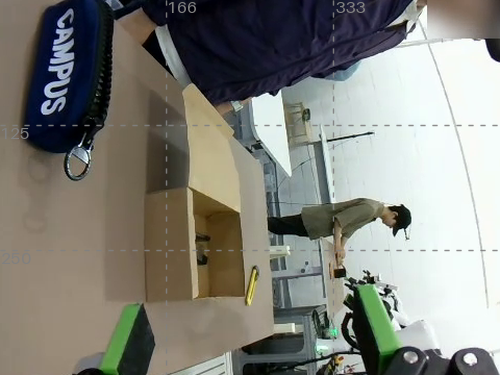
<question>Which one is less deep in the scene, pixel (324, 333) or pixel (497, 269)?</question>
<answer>Pretty sure it's pixel (324, 333).</answer>
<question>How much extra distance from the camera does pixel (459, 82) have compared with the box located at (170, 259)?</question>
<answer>My estimate is 3.62 m.</answer>
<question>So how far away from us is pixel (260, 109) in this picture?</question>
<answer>Somewhere near 1.44 m.</answer>
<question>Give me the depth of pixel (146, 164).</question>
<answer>0.64 m from the camera.</answer>
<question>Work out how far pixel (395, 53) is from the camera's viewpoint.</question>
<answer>The camera is 4.66 m from pixel (395, 53).</answer>
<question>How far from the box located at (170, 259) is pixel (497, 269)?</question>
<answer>About 4.24 m, straight-line.</answer>
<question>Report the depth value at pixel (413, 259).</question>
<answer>Pixel (413, 259) sits about 3.98 m away.</answer>
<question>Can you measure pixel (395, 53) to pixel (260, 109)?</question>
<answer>Roughly 4.05 m in a straight line.</answer>
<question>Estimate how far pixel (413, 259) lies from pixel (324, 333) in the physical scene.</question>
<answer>Roughly 1.81 m.</answer>
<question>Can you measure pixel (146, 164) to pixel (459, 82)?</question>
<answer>approx 4.77 m</answer>
